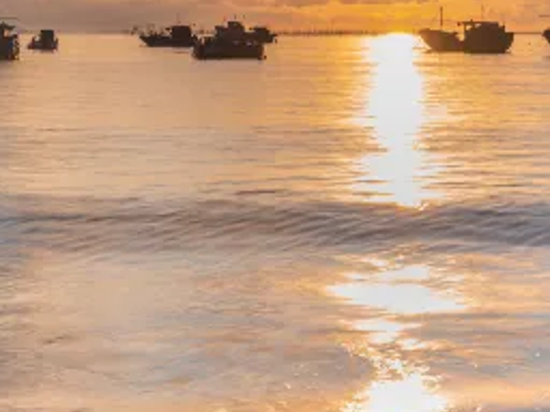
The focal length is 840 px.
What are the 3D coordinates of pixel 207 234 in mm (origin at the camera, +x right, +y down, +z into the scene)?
(-1207, 517, 15023)

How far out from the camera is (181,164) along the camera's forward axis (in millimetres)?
24995

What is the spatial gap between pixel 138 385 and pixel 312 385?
1462mm

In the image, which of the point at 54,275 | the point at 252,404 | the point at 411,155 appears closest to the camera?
the point at 252,404

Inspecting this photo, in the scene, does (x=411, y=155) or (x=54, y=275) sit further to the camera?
(x=411, y=155)

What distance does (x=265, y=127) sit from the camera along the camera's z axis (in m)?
38.3

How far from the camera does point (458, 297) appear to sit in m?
10.6

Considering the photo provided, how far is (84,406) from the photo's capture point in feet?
21.6

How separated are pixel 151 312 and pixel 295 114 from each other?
37546 mm

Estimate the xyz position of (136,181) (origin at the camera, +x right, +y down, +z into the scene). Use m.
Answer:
(-3.51, -0.62, 21.34)

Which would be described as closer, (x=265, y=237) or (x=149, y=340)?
(x=149, y=340)

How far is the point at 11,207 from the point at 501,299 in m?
11.0

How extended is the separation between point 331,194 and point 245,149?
33.5 ft

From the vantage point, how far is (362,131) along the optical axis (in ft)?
120

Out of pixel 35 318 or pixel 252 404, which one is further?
pixel 35 318

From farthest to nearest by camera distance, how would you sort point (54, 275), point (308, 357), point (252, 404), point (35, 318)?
1. point (54, 275)
2. point (35, 318)
3. point (308, 357)
4. point (252, 404)

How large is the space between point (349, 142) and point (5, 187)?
15301 mm

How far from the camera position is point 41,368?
7.59 metres

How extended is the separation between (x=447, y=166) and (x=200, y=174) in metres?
7.42

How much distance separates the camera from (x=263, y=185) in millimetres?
20764

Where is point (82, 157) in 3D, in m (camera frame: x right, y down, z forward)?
(-6.08, -1.53, 26.62)

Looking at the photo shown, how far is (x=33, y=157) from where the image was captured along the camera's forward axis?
87.0ft

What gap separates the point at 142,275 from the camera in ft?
39.1
